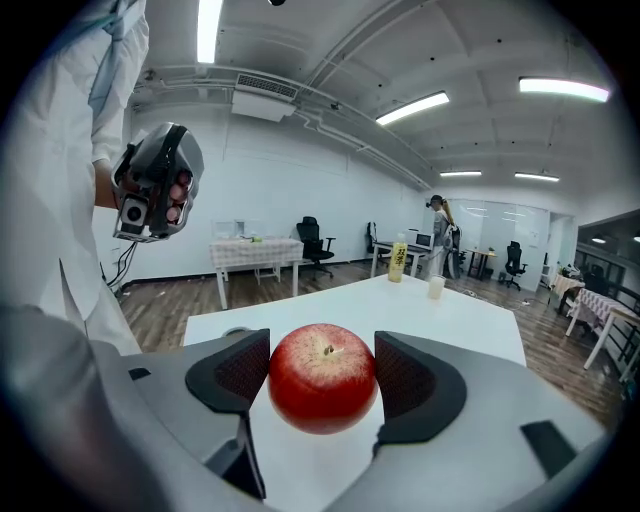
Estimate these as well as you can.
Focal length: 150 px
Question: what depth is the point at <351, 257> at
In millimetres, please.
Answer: It's 3817 mm away.

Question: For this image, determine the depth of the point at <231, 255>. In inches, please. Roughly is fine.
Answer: Around 54 in.

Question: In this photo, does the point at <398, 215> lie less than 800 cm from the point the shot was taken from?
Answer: yes

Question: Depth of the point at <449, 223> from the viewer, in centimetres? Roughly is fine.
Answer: I'd say 166 cm.

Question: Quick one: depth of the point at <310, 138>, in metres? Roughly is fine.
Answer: The point at <310, 138> sits about 2.53 m away.

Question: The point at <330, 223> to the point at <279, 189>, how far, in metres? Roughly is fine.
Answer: About 1.28 m, straight-line.

